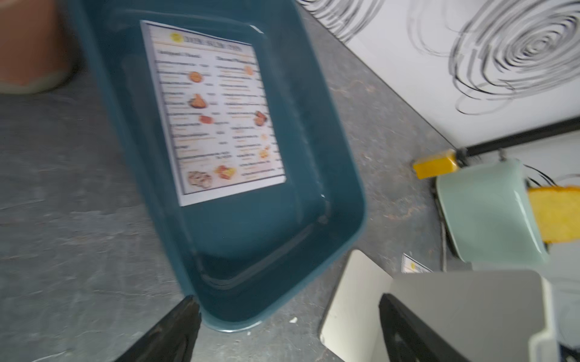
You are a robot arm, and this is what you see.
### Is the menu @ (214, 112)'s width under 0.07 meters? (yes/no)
No.

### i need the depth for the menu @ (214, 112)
Approximately 10.3 inches.

